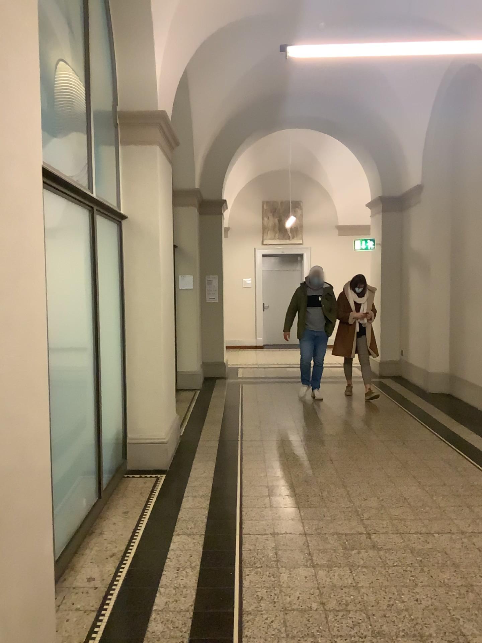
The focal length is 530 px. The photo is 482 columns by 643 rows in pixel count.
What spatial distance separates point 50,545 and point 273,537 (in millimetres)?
1741

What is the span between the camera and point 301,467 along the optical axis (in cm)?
455

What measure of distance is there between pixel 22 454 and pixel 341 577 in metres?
1.98

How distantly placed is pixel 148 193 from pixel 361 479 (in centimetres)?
298

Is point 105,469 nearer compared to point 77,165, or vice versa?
point 77,165

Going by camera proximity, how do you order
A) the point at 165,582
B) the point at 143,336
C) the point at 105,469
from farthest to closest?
the point at 143,336 → the point at 105,469 → the point at 165,582

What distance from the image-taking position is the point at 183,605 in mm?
2613

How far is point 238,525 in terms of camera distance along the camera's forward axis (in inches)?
138

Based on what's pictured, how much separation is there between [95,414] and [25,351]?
2131mm

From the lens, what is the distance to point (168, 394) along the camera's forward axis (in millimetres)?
4973

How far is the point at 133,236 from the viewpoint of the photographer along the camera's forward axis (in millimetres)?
4496

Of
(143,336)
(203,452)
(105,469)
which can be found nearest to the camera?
(105,469)

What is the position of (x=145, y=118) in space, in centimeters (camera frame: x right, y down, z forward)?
(-81, -168, 458)

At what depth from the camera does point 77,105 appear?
328 centimetres

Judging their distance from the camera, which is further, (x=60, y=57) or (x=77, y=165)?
(x=77, y=165)

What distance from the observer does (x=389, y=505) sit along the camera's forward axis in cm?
379

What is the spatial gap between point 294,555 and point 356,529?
1.75 feet

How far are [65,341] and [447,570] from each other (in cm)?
248

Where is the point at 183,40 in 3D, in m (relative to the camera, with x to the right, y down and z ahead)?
(-0.49, -2.37, 4.61)

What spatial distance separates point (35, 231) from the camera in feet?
5.50

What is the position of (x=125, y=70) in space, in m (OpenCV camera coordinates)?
(-0.95, -2.02, 4.41)

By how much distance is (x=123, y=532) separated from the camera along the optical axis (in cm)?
339
